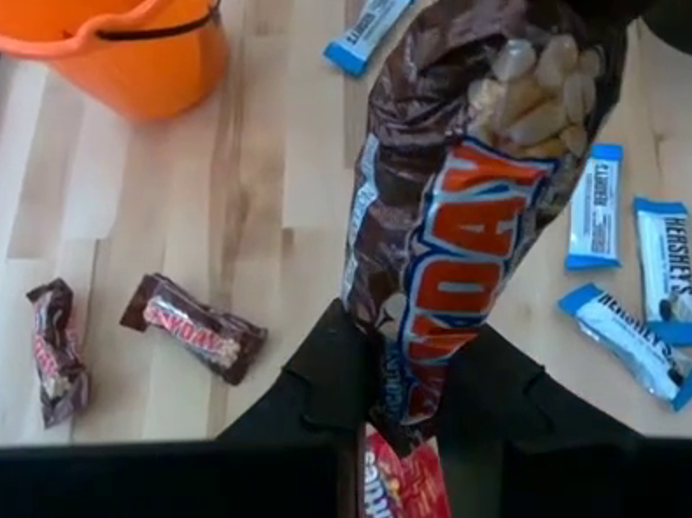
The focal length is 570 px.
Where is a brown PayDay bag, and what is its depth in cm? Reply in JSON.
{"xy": [498, 84], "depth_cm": 6.4}
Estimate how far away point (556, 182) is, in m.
0.071
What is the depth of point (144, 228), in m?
0.426
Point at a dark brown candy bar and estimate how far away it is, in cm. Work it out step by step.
Location: (225, 338)
Edge pixels: (134, 296), (255, 360)
Apparent size = √((255 - 134)² + (360 - 296)²) = 137 px
Actual size ≈ 9.4 cm
Depth = focal length · actual size / apparent size = 570 · 9.4 / 137 = 39.1 cm
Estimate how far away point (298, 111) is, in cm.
44.2
